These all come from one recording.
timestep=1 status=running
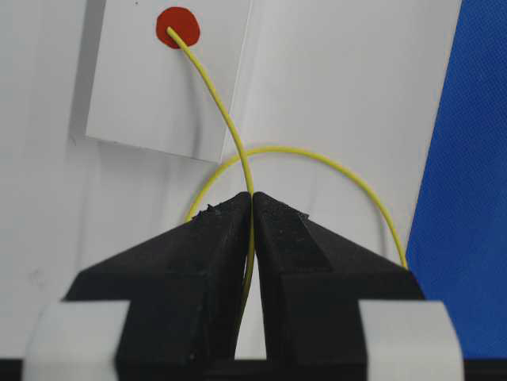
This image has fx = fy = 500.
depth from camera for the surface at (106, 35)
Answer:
It's about 19.1 cm away.
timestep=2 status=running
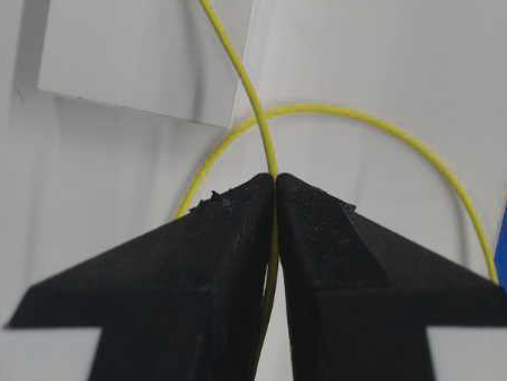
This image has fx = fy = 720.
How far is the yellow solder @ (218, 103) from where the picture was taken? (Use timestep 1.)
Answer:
About 18.0 cm.
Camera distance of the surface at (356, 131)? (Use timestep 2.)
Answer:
Close to 21.7 cm.
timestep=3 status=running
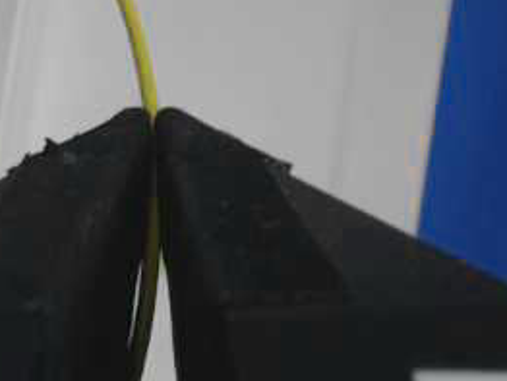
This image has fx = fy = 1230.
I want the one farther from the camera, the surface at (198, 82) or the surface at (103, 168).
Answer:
Farther: the surface at (198, 82)
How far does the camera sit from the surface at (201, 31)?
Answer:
Somewhere near 24.9 cm.
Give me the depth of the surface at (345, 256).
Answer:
9.3 cm from the camera.
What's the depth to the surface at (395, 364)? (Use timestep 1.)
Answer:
I'd estimate 6.3 cm.
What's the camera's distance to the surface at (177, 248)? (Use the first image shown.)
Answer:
Estimated at 9.2 cm.
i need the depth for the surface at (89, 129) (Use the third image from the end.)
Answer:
The depth is 19.6 cm.
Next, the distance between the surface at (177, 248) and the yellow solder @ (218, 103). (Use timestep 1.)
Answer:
My estimate is 9.8 cm.
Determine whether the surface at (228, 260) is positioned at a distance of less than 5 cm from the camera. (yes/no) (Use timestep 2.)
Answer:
No.
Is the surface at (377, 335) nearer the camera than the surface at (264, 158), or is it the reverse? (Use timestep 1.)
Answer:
Looks like the surface at (377, 335).
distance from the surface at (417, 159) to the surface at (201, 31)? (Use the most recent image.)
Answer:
Roughly 5.2 cm.
